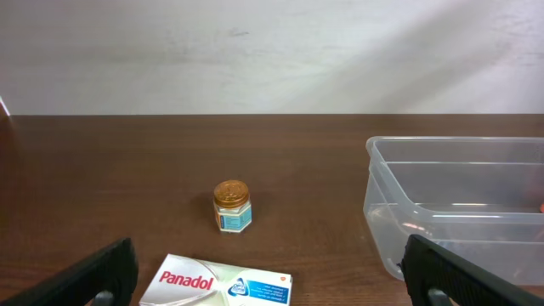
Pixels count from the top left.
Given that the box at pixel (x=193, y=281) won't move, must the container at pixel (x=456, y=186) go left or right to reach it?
Left.

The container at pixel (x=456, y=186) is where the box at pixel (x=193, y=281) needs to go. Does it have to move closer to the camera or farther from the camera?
Farther.

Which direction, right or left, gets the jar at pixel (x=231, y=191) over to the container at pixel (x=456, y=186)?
Right.

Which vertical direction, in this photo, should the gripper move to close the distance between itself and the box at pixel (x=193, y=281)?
Down.

